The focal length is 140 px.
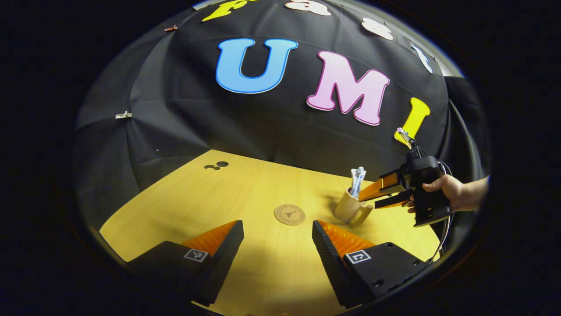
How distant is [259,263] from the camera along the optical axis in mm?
196

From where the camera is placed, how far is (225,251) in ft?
0.268

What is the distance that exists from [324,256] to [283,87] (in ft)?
1.813

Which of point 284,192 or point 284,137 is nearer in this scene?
point 284,192

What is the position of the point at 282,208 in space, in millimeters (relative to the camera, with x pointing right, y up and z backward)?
(5, -153, -377)

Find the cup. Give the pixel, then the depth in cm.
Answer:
(350, 210), 32.7 cm

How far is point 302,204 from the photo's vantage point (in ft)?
1.362

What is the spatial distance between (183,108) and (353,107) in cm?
74.9

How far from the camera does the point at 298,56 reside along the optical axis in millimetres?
390

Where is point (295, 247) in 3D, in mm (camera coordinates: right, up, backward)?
(32, -213, -250)

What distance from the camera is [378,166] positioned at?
2.030 feet

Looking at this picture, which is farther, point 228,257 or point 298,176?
point 298,176

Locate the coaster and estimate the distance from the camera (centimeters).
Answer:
(289, 214), 35.7 centimeters

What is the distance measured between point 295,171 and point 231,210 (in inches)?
14.55

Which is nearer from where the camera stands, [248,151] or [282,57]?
[282,57]

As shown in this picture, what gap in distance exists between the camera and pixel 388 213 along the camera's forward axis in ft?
1.324

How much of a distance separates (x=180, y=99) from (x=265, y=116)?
1.392 ft

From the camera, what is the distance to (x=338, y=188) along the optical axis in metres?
0.547

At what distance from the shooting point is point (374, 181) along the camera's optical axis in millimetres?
664
